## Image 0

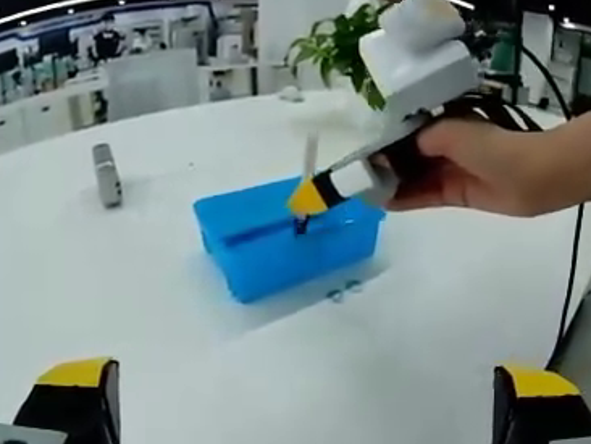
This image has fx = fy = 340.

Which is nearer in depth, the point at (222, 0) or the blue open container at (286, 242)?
the blue open container at (286, 242)
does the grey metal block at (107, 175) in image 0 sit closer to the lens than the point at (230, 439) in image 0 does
nope
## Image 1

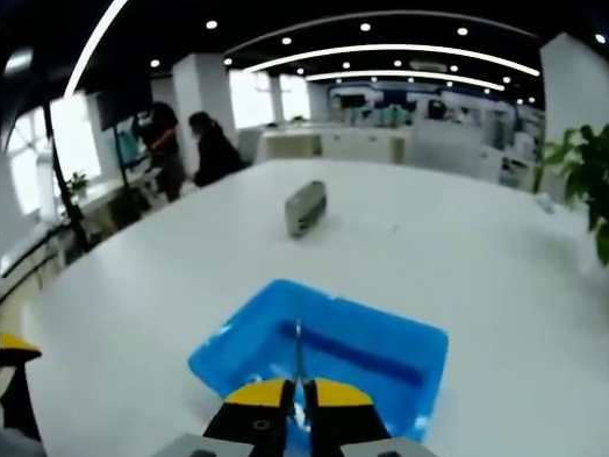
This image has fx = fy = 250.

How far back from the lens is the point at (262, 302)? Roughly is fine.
9in
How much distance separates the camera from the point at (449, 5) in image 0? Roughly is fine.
7in
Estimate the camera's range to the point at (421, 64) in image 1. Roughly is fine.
136in
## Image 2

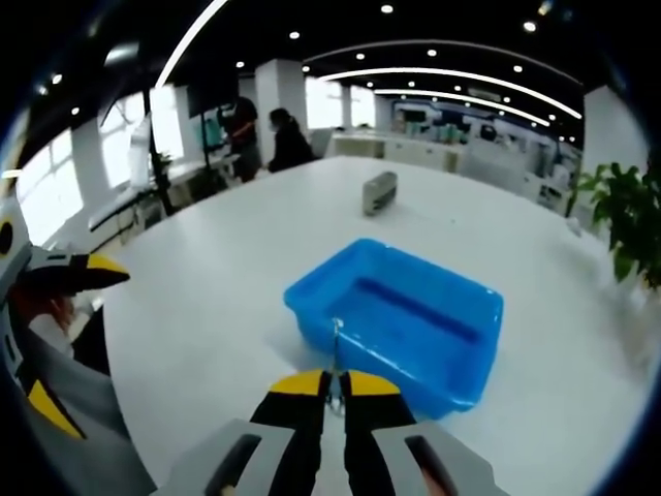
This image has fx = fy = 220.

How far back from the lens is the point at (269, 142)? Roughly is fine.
122in
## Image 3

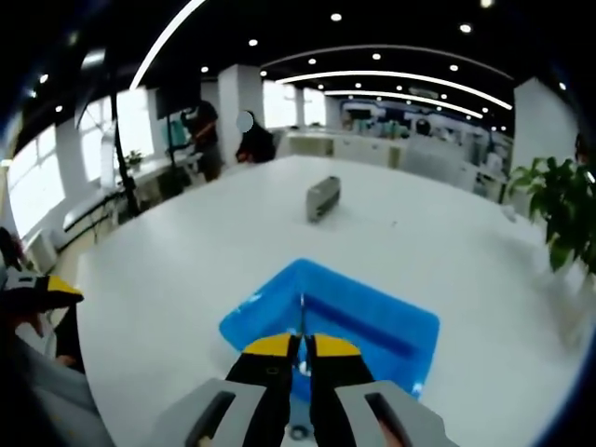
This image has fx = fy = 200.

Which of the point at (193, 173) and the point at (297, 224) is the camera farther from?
the point at (193, 173)
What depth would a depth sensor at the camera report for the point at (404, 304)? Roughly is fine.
6in
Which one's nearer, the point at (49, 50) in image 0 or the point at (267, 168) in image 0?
the point at (267, 168) in image 0
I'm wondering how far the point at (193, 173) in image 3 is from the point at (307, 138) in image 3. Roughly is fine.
74in
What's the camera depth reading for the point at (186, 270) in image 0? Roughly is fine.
13in
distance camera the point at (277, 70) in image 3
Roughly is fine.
124in
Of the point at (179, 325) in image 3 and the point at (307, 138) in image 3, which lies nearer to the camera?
the point at (179, 325) in image 3
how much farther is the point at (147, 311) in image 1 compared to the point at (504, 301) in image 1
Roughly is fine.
2in
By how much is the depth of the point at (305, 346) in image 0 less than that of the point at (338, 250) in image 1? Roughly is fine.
5in
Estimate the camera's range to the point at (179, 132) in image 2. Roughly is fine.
101in
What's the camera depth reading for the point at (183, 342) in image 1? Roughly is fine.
9in
